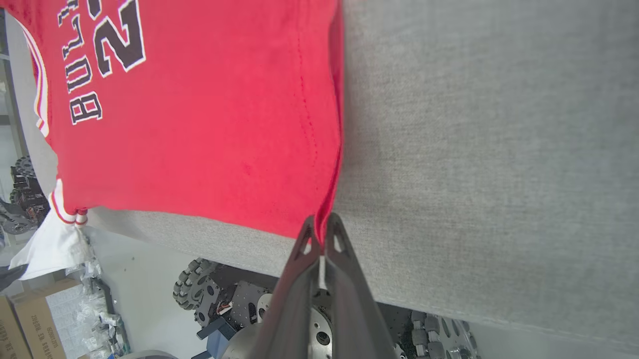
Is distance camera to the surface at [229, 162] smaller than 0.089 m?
No

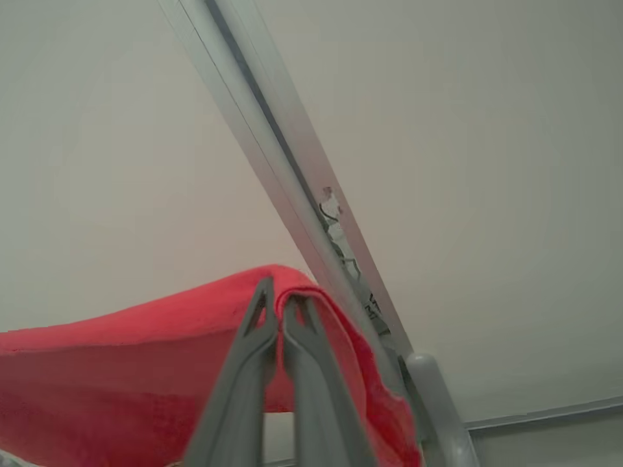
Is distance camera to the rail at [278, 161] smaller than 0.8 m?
Yes

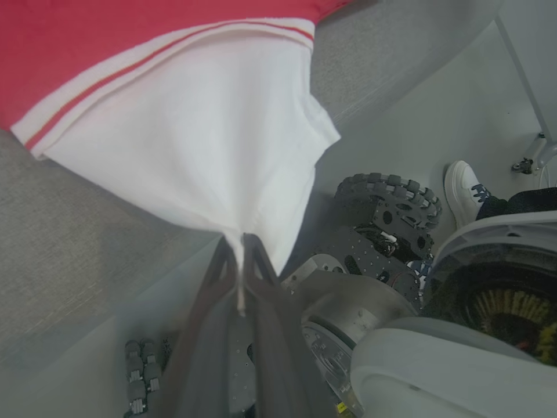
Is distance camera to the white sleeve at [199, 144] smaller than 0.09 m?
No

